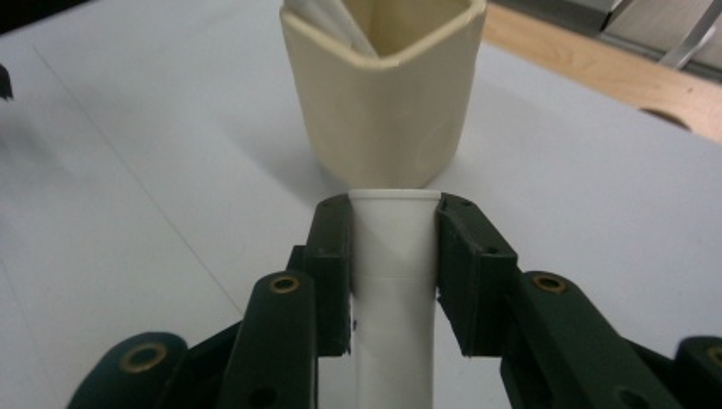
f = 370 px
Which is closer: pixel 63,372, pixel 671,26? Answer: Pixel 63,372.
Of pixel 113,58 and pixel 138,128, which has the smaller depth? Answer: Pixel 138,128.
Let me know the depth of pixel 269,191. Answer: 25.1 cm.
